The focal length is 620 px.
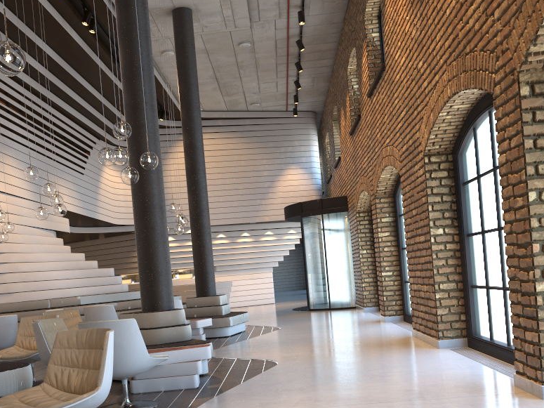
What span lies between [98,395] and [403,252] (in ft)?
26.2

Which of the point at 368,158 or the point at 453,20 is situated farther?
the point at 368,158

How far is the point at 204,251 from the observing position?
1128 centimetres

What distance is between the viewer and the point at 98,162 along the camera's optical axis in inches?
678

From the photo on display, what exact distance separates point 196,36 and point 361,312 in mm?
6888

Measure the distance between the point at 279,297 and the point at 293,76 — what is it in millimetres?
12051

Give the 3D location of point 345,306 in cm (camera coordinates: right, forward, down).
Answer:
(182, 1513, 252)

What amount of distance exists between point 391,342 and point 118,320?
4.30 m

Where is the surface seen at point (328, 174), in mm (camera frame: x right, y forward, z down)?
(1840, 20788, -943)

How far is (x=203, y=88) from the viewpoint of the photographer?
56.0 ft

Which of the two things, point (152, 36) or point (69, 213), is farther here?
point (69, 213)

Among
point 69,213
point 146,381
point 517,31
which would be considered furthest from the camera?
point 69,213

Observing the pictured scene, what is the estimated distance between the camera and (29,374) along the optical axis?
156 inches

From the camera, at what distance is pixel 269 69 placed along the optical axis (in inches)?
636

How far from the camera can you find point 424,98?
7.11 meters

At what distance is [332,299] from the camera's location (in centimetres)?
1525

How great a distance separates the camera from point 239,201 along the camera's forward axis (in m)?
19.7

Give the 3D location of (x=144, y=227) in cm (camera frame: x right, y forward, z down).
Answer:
(-142, 691, 26)

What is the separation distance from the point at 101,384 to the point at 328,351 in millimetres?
4469

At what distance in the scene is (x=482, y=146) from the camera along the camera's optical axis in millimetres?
6375

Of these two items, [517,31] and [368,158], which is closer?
[517,31]

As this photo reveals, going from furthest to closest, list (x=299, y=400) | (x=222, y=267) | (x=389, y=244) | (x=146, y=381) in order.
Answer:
(x=222, y=267), (x=389, y=244), (x=146, y=381), (x=299, y=400)

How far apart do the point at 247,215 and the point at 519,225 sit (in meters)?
15.4
